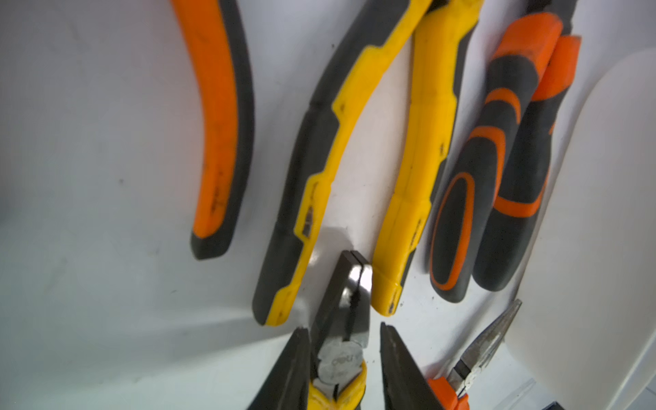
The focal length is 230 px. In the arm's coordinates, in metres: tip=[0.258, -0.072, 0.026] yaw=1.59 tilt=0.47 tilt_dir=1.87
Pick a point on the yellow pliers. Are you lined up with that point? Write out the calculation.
Yellow pliers: at (342, 358)
Where the gripper would land: (339, 335)
Offset right in the image ≈ -0.001 m
Offset up in the image ≈ -0.006 m
Image right, in the arm's axes = (cos(yaw), sin(yaw)) = (cos(1.59), sin(1.59)) = (-0.019, 1.000)
Image up, in the arm's axes = (-sin(yaw), cos(yaw)) = (-1.000, -0.019)
Move = offset right × image right + offset up × image up = -0.001 × (-0.019, 1.000) + (-0.006) × (-1.000, -0.019) = (0.006, -0.001) m
Goal = tip + move = (0.258, -0.072) + (0.006, -0.001) = (0.264, -0.073) m
Length of the move = √(0.006² + (-0.001)²) = 0.006 m
Lined up (within 0.02 m)? 0.006 < 0.02, so yes
